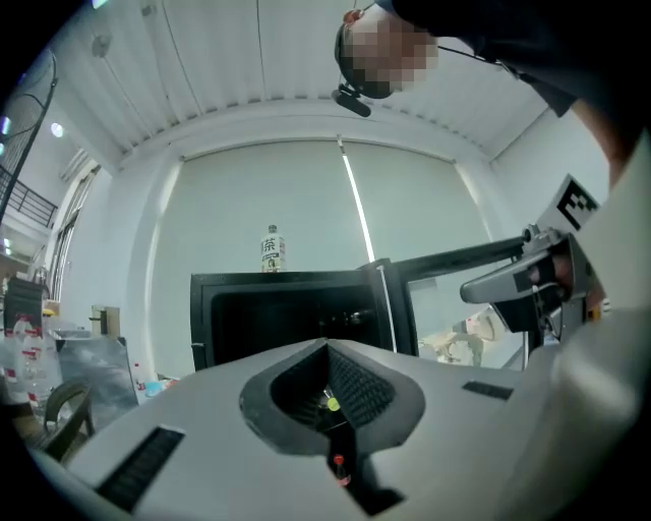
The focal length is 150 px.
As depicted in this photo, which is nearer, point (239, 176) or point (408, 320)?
point (408, 320)

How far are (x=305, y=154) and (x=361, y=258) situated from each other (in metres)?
1.281

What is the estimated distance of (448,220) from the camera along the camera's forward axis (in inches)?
57.33

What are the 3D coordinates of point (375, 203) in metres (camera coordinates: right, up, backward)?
(0.472, 0.554, -1.370)

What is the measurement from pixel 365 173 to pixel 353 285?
1540 millimetres

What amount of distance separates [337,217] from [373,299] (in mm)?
1067

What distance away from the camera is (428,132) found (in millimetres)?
1579

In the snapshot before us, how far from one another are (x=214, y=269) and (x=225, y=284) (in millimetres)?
1094

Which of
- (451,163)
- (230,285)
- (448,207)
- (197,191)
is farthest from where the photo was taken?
(451,163)

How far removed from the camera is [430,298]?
306mm

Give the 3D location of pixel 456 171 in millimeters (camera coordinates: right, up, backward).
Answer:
(2054, 1421, -1790)

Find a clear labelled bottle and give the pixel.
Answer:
[270,250]

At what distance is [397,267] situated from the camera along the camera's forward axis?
1.007ft

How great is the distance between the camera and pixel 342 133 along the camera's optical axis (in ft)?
5.020

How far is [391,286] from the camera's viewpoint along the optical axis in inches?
11.94

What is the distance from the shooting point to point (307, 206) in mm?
1290

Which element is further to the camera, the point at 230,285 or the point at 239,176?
the point at 239,176

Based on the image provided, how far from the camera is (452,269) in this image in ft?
0.908
